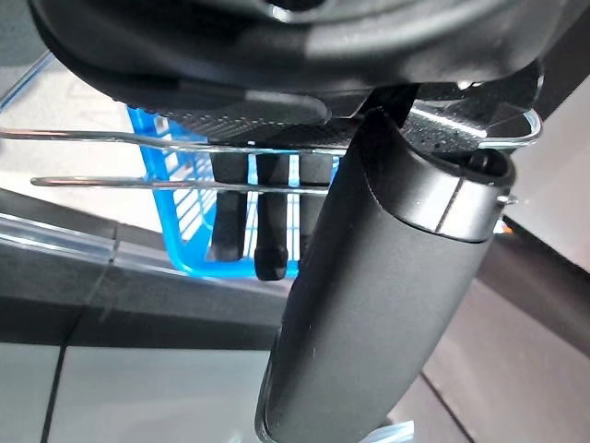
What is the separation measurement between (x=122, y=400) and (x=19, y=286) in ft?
1.168

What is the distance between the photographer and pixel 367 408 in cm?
8.8

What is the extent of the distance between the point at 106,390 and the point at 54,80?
682mm

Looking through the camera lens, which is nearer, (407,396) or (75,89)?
(75,89)

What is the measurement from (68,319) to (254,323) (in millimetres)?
486

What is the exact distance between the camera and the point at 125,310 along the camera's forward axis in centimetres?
72.0

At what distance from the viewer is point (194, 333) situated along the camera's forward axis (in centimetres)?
87.9

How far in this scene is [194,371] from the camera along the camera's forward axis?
88.1 centimetres

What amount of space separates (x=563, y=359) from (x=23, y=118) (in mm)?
1388

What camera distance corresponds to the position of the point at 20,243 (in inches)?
20.65

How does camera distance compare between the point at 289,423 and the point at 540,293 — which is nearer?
the point at 289,423

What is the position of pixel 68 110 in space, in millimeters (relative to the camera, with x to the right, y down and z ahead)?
(-431, -203, 548)

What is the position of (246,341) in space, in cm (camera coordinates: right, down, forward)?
(-18.8, 40.9, 101.2)

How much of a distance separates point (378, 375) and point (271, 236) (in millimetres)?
94

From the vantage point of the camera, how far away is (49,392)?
639mm

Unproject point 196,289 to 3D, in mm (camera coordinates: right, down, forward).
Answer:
(-268, 177, 761)

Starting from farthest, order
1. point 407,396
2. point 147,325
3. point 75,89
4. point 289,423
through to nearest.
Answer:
point 407,396, point 147,325, point 75,89, point 289,423

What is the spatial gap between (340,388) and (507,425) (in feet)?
3.631

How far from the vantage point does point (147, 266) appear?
658 millimetres

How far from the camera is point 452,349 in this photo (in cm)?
101.3

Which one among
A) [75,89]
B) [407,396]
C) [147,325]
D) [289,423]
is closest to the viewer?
[289,423]

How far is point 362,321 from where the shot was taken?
74 mm
